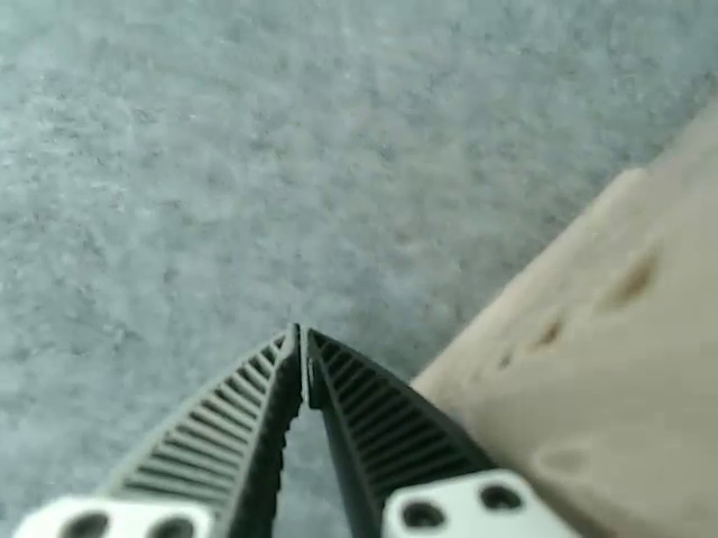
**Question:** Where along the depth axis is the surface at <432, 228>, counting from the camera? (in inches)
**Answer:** Depth: 7.4 in.

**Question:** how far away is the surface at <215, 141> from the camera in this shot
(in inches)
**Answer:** The depth is 8.0 in.

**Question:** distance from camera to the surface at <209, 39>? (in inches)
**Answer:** 8.9 in.

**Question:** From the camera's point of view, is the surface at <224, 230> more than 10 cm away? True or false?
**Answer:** True

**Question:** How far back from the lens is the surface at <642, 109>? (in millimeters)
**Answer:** The camera is 210 mm from the surface at <642, 109>.

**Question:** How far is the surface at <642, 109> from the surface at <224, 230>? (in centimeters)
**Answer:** Approximately 17.6 cm.

